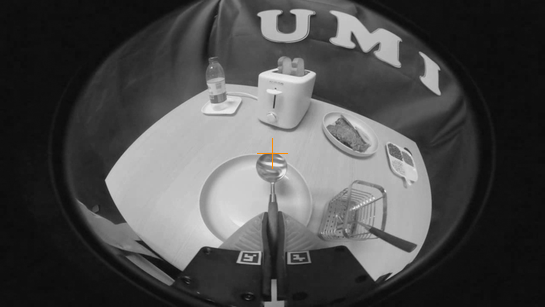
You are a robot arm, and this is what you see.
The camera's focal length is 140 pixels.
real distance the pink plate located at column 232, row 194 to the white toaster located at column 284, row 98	10.8 inches
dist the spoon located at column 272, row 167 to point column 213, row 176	5.0 inches
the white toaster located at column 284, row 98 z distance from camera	12.2 inches
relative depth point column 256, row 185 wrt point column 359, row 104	-10.6 inches
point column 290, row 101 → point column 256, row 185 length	9.3 inches
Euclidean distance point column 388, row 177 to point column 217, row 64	25.9 inches
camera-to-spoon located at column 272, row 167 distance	8.3 inches
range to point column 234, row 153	13.3 inches
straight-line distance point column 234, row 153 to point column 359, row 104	24.3 inches
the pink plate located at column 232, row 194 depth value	10.0 inches
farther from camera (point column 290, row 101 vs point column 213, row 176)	Point column 290, row 101
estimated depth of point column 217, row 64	12.0 inches
